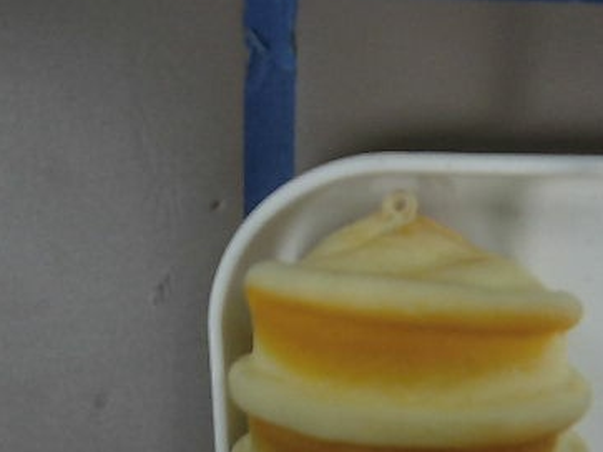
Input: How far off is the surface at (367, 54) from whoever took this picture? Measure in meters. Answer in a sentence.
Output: From the viewpoint of this photo, the surface at (367, 54) is 0.145 meters away.
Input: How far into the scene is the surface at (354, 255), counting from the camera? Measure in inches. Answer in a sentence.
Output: The surface at (354, 255) sits 5.2 inches from the camera.
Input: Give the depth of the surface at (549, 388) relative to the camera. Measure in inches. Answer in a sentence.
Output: The surface at (549, 388) has a depth from the camera of 4.8 inches.
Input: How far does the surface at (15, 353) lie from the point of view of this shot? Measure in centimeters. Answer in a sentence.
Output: The surface at (15, 353) is at a depth of 16.9 centimeters.
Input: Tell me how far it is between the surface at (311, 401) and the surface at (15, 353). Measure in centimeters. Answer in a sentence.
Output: The estimated distance from the surface at (15, 353) to the surface at (311, 401) is 7.9 centimeters.
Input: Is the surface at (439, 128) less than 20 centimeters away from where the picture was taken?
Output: Yes.
